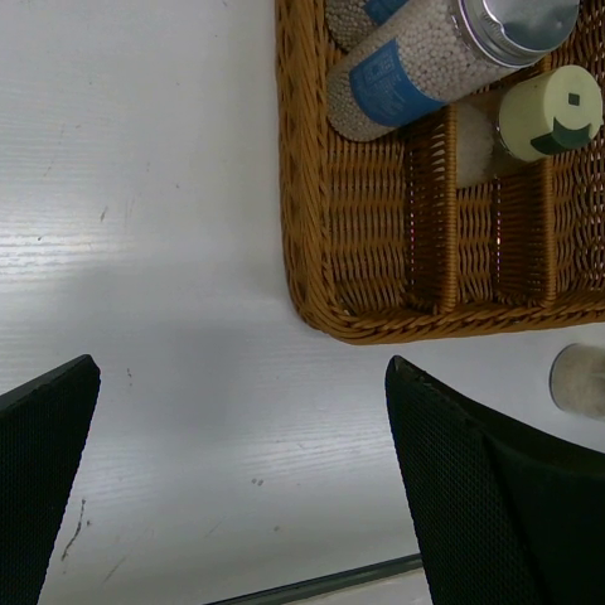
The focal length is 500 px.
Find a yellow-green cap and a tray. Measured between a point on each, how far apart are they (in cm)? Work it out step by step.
Yellow-green cap: at (551, 114), depth ≈ 27.5 cm
Tray: at (400, 257), depth ≈ 37.3 cm
Offset in the image plane ≈ 9.2 cm
Depth offset = 37.3 − 27.5 = 9.8 cm
Straight-line distance = √(offset in the image plane² + depth offset²) = √(9.2² + 9.8²) = 13.4 cm
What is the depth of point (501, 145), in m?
0.308
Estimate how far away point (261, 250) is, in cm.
34.3
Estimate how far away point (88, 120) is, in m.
0.300
